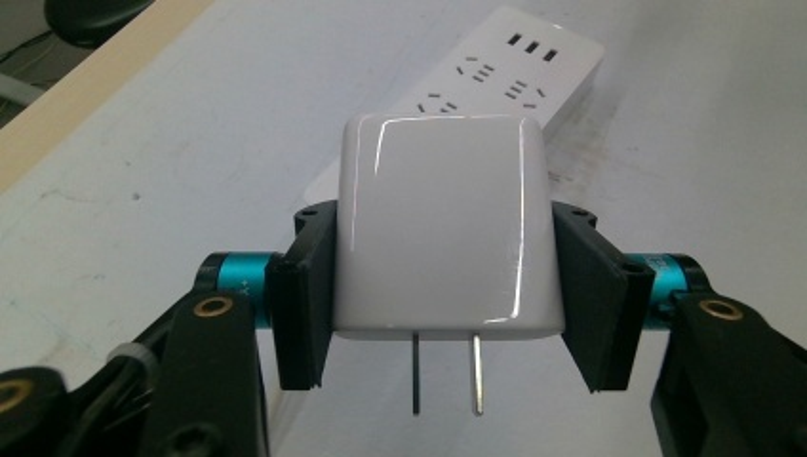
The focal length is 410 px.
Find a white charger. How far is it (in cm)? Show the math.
Location: (446, 259)
Endpoints: (337, 264), (556, 264)
Apparent size = 556 - 337 = 219 px
Actual size ≈ 4.9 cm
Depth = focal length · actual size / apparent size = 410 · 4.9 / 219 = 9.2 cm
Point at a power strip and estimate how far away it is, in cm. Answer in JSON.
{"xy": [516, 71], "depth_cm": 27.4}
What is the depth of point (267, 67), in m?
0.335
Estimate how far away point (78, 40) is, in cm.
77.4
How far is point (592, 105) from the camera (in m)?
0.294
